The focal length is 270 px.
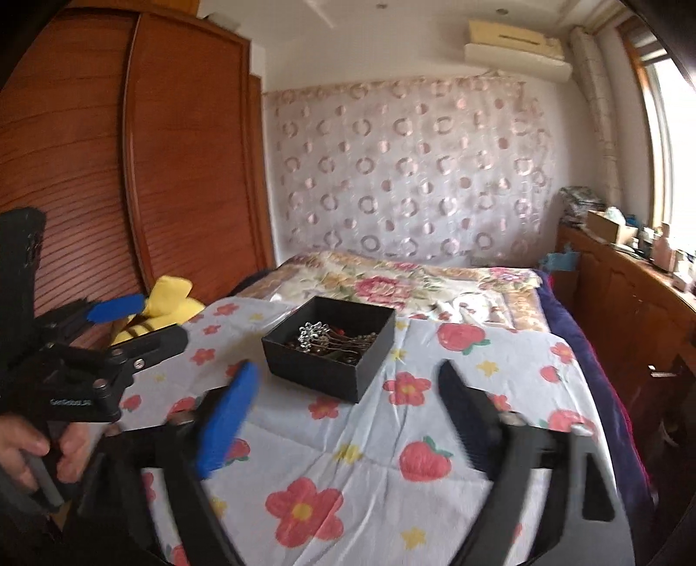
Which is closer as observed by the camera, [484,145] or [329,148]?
[484,145]

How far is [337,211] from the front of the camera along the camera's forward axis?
7.132ft

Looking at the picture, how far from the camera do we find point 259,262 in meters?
1.452

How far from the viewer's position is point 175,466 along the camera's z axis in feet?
0.159

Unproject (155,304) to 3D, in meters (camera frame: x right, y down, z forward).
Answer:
(-0.554, 0.032, 0.635)

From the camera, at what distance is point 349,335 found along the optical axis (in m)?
0.390

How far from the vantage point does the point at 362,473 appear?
200 mm

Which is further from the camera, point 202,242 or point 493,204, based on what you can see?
point 493,204

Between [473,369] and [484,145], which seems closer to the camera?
[473,369]

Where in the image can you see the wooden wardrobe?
[109, 174]

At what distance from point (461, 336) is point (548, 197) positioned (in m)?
1.987

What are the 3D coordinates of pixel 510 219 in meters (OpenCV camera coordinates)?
(1.254, -0.567, 1.728)

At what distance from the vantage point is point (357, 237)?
222.1 cm

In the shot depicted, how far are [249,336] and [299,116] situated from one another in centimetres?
217.7

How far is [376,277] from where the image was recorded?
131.9 centimetres

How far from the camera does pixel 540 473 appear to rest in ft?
0.515

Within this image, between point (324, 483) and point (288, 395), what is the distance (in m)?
0.125

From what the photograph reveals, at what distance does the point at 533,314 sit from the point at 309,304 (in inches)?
36.86
